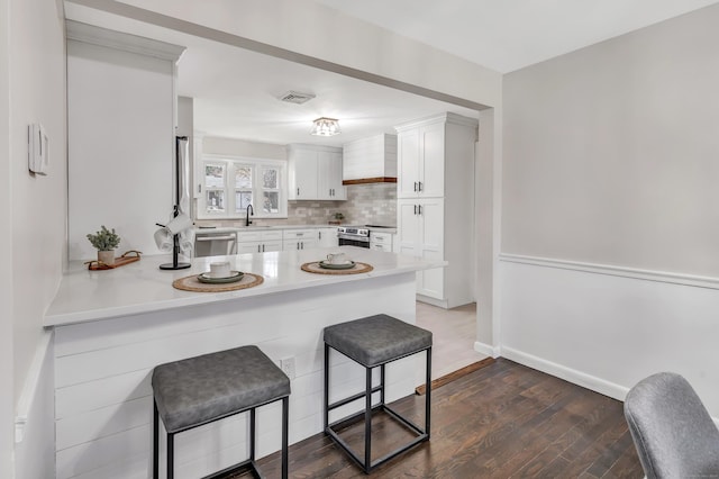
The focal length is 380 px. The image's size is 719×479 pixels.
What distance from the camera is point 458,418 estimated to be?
2.27 meters

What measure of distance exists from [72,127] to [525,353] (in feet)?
11.6

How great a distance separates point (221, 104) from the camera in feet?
12.6

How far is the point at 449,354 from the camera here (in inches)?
127

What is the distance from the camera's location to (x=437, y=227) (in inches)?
181

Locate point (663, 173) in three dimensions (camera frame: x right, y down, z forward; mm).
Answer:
(1806, -391, 2268)

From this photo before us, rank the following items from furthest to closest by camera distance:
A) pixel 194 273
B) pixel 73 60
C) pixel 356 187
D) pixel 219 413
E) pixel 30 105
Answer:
pixel 356 187
pixel 73 60
pixel 194 273
pixel 219 413
pixel 30 105

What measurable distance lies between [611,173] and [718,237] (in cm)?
67

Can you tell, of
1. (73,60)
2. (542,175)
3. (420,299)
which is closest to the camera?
(73,60)

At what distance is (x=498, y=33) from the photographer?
2406mm

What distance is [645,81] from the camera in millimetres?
2326

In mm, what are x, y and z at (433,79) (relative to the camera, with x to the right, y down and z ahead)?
(504, -1097, 2615)

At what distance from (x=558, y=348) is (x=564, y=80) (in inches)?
76.4

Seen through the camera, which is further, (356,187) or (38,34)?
(356,187)

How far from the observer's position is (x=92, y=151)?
239 centimetres

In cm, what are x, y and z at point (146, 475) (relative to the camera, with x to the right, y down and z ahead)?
(-91, 100, 162)

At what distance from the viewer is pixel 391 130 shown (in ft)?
17.5

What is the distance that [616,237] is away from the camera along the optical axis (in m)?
2.49

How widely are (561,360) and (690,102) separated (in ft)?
5.99

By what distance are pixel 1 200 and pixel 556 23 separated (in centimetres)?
272

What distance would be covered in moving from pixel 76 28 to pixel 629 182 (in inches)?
138

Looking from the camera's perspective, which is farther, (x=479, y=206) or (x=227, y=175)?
(x=227, y=175)

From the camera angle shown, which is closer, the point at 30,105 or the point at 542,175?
the point at 30,105
